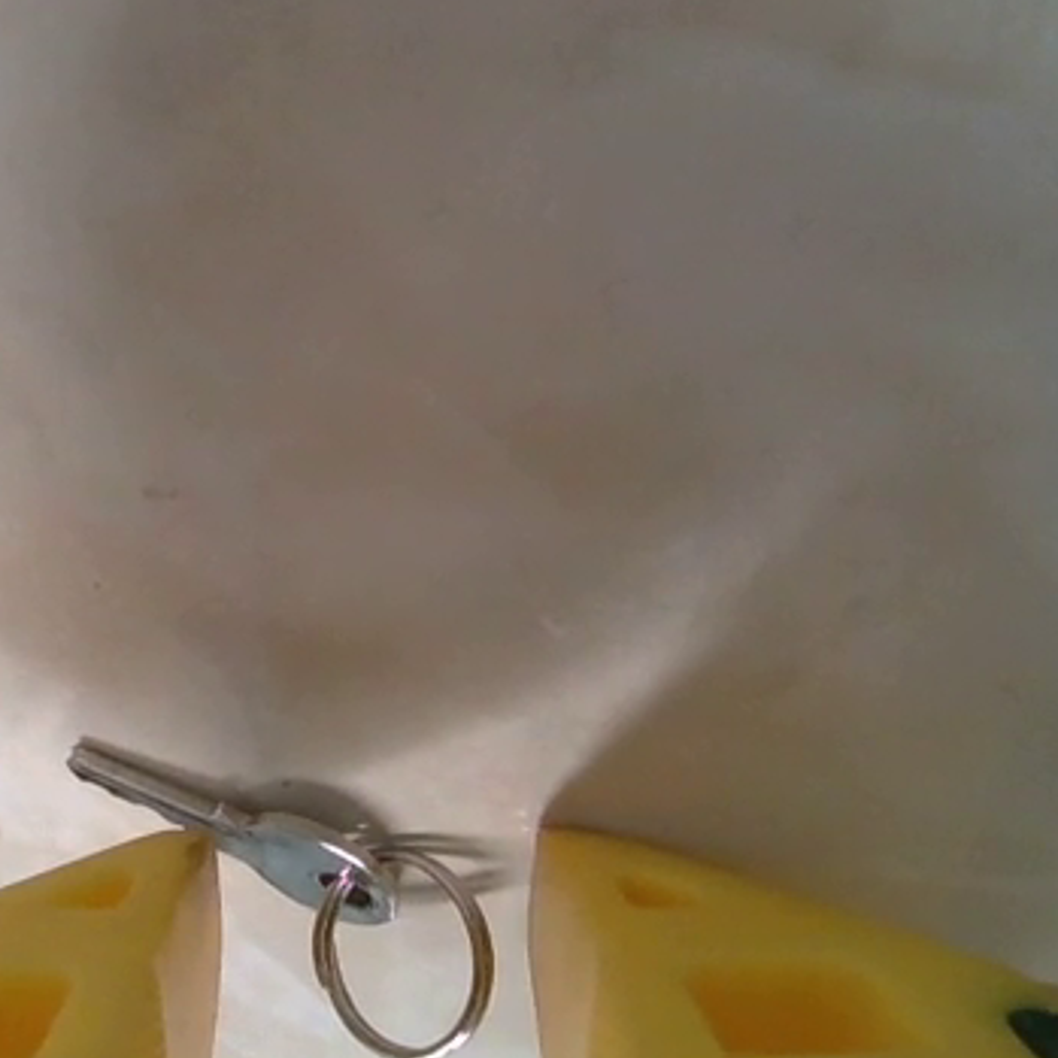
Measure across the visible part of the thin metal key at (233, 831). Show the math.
Physical size ≈ 3.0 cm
Opposite edges: (69, 766), (395, 897)
Size in the image = √((395 − 69)² + (897 − 766)²) = 351 px
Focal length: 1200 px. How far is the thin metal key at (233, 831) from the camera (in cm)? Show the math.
Depth = focal length × physical size / size in the image = 1200 × 3.0 / 351 = 10.3 cm
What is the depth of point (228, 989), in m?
0.12
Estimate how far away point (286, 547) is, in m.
0.08
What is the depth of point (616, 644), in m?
0.07
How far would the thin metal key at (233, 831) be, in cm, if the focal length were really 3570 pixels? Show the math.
Depth = focal length × physical size / size in the image = 3570 × 3.0 / 351 = 30.5 cm
